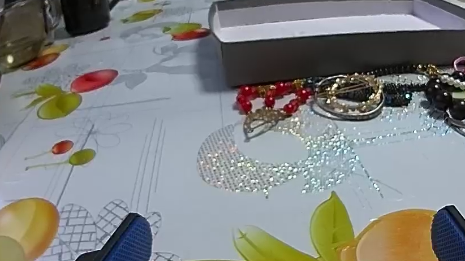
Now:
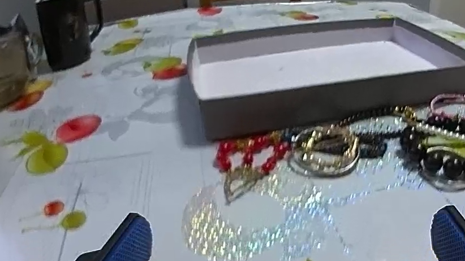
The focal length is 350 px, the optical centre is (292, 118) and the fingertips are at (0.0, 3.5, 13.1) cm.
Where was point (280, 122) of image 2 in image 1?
[302, 73]
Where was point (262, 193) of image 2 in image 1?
[283, 132]
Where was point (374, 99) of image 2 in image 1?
[396, 57]
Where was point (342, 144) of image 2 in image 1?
[367, 89]
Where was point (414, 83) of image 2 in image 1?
[436, 43]
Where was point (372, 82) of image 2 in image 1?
[395, 36]
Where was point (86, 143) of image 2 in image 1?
[101, 92]
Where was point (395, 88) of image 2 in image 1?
[417, 47]
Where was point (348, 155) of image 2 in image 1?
[373, 99]
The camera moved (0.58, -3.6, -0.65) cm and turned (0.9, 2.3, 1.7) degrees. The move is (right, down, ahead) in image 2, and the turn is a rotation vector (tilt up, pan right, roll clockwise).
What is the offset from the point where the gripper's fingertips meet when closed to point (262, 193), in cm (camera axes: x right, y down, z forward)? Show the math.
In image 1: (283, 132)
Lens distortion: small
Corrected for the turn = (283, 132) rotated by (-0.9, -2.3, -1.7) degrees = (269, 138)
Shift in y = 138 - 193 = -55 px
Pixels from centre = 138 - 118 = 20 px
Depth = (focal length * move down - pixels from centre * move ahead) / shift = (350 * (-3.6) - 20 * (-0.65)) / (-55) = (-1260 - (-13)) / (-55) = -1247 / (-55) = 22.7 cm
Right of the camera = (x - centre x) * depth / focal length = (262 - 292) * 22.7 / 350 = -1.9 cm
Down from the camera = (y - centre y) * depth / focal length = (193 - 118) * 22.7 / 350 = 4.9 cm
Offset = (right, down, depth) - fingertips = (-1.9, 4.9, 22.7) - (0.0, 3.5, 13.1) = (-1.9, 1.4, 9.6) cm
Would the fingertips close on that exact spot? no
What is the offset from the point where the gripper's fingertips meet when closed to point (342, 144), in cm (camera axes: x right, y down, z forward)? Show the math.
In image 1: (367, 89)
Lens distortion: small
Corrected for the turn = (367, 89) rotated by (-0.9, -2.3, -1.7) degrees = (352, 93)
Shift in y = 93 - 144 = -51 px
Pixels from centre = 93 - 118 = -25 px
Depth = (focal length * move down - pixels from centre * move ahead) / shift = (350 * (-3.6) - (-25) * (-0.65)) / (-51) = (-1260 - 16.25) / (-51) = -1276.25 / (-51) = 25.0 cm
Right of the camera = (x - centre x) * depth / focal length = (342 - 292) * 25.0 / 350 = 3.6 cm
Down from the camera = (y - centre y) * depth / focal length = (144 - 118) * 25.0 / 350 = 1.9 cm
Offset = (right, down, depth) - fingertips = (3.6, 1.9, 25.0) - (0.0, 3.5, 13.1) = (3.6, -1.6, 11.9) cm
Would the fingertips close on that exact spot? no
